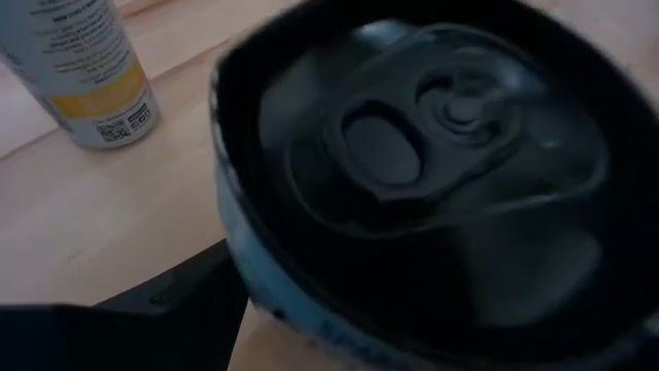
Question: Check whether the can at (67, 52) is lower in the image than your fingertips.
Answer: No.

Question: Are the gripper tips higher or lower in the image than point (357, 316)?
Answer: In the image, the gripper tips appear higher than point (357, 316).

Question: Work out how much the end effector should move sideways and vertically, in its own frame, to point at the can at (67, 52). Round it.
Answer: Move the gripper 13 centimetres to the left and 6 centimetres up.

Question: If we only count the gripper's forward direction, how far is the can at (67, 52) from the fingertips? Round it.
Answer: 7 centimetres along the approach axis.

